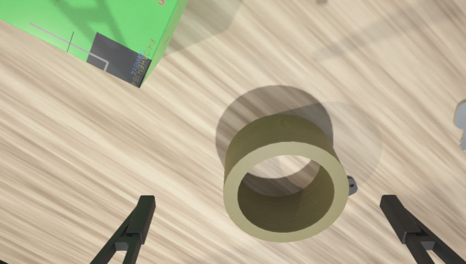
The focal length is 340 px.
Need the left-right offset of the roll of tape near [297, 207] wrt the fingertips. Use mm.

Right by 41 millimeters.

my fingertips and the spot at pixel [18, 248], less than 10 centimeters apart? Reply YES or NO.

NO.

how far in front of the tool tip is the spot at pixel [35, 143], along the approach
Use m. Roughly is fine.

0.13 meters.

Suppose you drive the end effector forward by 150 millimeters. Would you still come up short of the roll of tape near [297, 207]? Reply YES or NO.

NO.

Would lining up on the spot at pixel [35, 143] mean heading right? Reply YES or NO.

NO.

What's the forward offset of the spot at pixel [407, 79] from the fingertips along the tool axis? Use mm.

128 millimeters.

